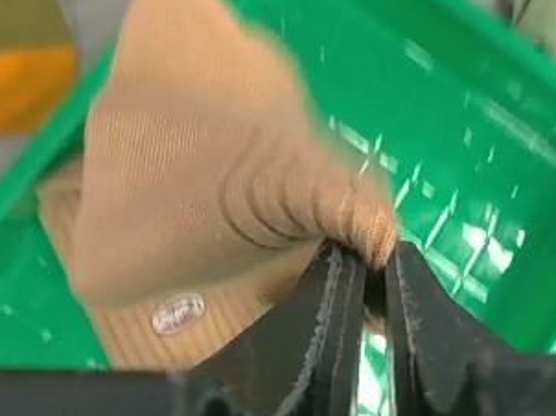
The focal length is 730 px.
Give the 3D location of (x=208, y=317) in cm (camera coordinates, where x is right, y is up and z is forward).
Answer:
(-3.2, -5.2, 36.2)

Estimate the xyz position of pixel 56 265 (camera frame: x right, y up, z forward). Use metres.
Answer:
(-0.104, -0.027, 0.366)

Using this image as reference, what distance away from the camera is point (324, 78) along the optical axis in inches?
15.01

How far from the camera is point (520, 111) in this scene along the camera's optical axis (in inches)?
14.49

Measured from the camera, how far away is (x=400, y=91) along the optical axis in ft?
1.254

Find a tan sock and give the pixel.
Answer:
(203, 157)

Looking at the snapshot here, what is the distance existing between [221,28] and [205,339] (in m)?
0.206

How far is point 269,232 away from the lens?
0.491ft

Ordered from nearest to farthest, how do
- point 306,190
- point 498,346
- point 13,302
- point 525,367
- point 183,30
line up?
point 525,367, point 498,346, point 306,190, point 183,30, point 13,302

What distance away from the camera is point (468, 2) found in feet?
1.080

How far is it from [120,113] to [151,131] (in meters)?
0.014

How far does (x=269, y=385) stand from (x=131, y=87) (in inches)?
5.36

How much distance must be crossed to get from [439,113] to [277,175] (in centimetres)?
25.3

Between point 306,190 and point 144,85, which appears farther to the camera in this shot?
point 144,85

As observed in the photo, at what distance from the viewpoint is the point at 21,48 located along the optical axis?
351mm

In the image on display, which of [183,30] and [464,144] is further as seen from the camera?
[464,144]

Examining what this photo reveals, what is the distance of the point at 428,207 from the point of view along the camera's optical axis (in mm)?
377

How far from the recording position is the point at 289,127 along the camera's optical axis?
157 millimetres
